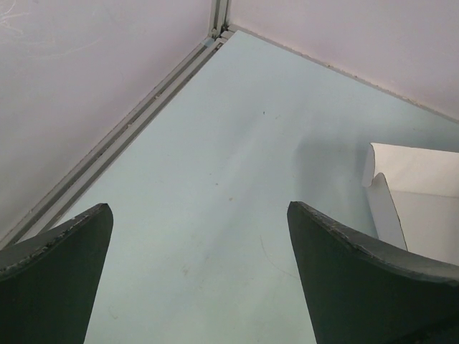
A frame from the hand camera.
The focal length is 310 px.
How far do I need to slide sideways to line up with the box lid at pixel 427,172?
Right 314 millimetres
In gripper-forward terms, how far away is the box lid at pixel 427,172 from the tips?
191 millimetres
